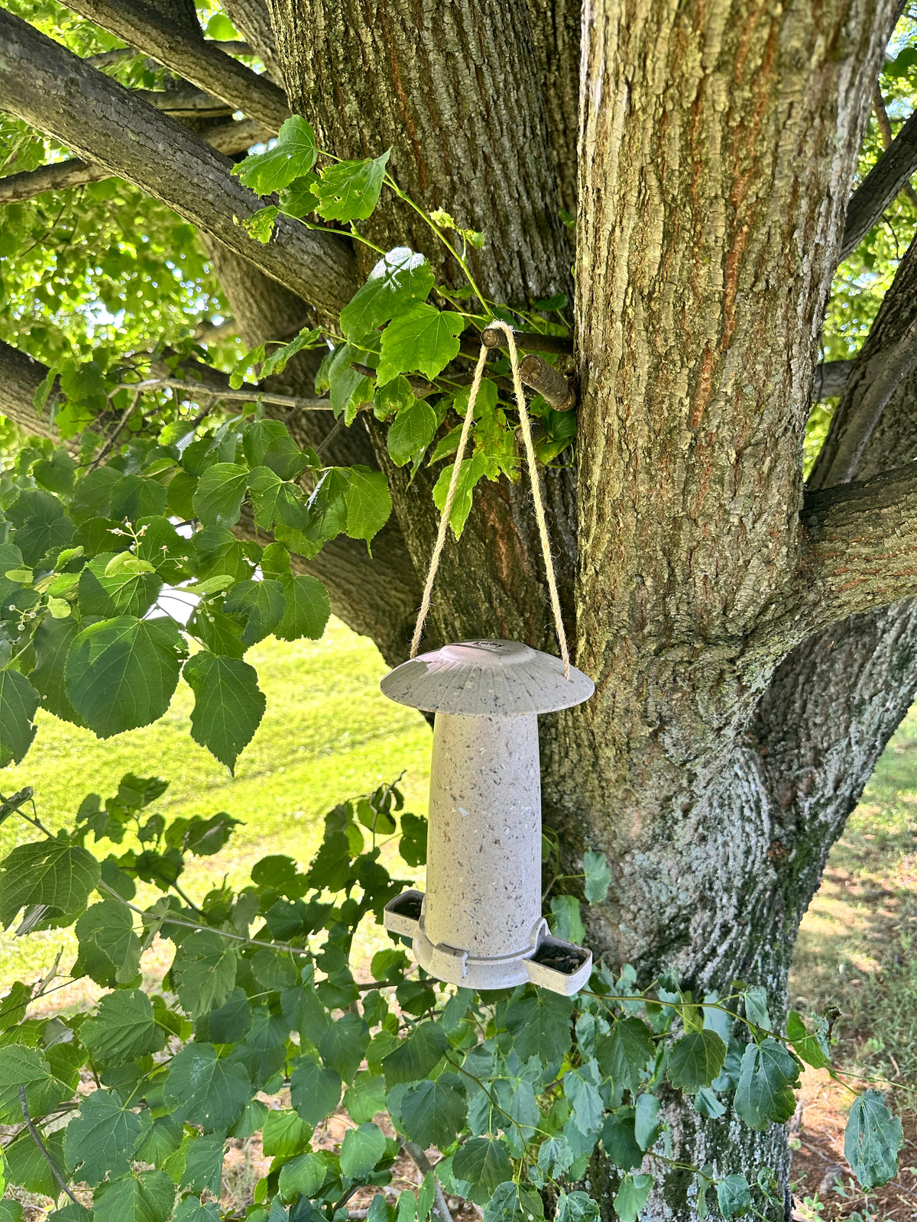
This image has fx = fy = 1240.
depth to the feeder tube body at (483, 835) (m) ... 1.00
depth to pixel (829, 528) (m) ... 1.05
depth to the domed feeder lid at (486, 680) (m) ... 0.90
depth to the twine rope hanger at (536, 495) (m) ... 0.87
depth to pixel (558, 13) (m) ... 1.17
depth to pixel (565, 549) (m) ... 1.16
